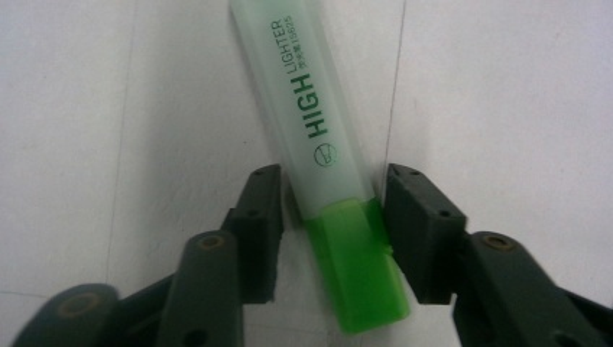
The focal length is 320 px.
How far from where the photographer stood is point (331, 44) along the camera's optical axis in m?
0.108

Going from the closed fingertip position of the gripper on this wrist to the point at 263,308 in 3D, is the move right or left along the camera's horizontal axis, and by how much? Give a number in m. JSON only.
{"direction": "left", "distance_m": 0.024}

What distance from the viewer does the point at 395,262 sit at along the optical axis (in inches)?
3.80

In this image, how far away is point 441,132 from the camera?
0.357 ft

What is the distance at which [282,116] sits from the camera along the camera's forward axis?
9.6 centimetres

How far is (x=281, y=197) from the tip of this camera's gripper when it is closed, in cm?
1.8

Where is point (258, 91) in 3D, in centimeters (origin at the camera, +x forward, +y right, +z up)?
(10.9, -1.7, 2.8)

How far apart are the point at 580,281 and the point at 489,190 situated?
0.046m

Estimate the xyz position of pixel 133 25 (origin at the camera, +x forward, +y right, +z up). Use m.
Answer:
(0.108, -0.060, 0.051)

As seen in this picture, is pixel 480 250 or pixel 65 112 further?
pixel 65 112

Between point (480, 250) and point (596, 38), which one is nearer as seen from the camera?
point (480, 250)

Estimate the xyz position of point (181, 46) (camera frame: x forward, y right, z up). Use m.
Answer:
(0.108, -0.043, 0.044)

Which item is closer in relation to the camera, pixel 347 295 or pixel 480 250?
pixel 480 250

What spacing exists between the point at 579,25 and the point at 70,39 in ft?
0.576

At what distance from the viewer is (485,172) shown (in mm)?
109

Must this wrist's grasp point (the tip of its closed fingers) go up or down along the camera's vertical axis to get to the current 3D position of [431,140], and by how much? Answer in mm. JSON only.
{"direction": "up", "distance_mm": 18}

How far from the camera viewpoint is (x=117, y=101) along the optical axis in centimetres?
10.9

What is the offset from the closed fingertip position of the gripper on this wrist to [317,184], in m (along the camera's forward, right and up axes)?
(-0.016, -0.005, 0.003)

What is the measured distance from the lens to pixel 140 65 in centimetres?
10.9

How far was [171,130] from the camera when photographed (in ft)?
0.360

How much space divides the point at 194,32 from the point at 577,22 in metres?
0.131

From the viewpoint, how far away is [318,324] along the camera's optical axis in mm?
112

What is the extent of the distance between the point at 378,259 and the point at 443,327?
0.043m

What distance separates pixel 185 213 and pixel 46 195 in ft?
0.164

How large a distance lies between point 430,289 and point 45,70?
140mm
